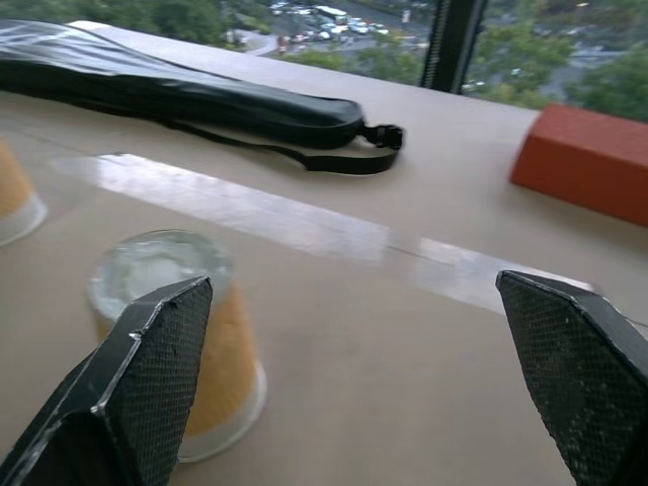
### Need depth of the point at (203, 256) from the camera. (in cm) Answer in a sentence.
In this image, the depth of the point at (203, 256) is roughly 15.8 cm.

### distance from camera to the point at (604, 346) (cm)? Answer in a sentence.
The range from the camera to the point at (604, 346) is 6.4 cm.

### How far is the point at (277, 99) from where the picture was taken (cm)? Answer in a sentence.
The distance between the lens and the point at (277, 99) is 43.1 cm.

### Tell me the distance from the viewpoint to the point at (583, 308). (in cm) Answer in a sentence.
The z-distance from the camera to the point at (583, 308) is 7.1 cm.

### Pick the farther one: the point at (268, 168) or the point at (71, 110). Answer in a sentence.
Looking at the point at (268, 168) and the point at (71, 110), the one further back is the point at (71, 110).

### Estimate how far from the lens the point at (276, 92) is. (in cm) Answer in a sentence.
The distance between the camera and the point at (276, 92) comes out to 45.0 cm.

